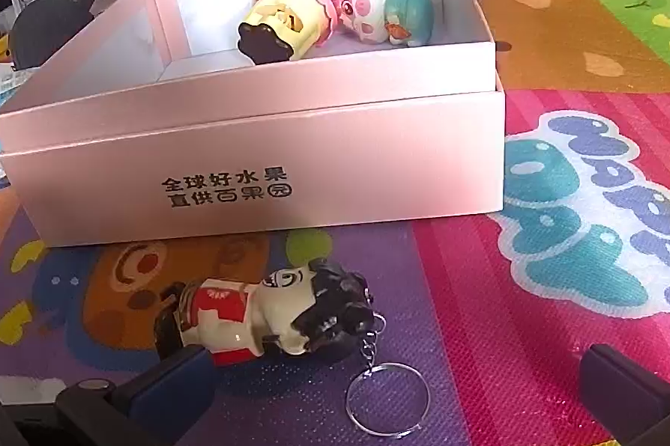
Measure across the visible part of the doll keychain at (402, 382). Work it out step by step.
Physical size ≈ 2.0 cm
Opposite edges: (362, 371), (429, 390)
Size in pixels = √((429 - 362)² + (390 - 371)²) = 70 px
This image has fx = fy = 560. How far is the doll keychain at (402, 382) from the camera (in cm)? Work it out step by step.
Distance = focal length × physical size / size in pixels = 560 × 2.0 / 70 = 16.0 cm
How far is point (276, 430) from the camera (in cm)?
14.7
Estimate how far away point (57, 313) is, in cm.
18.8
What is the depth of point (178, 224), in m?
0.207
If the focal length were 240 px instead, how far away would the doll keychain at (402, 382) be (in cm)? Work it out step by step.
Distance = focal length × physical size / size in pixels = 240 × 2.0 / 70 = 6.9 cm
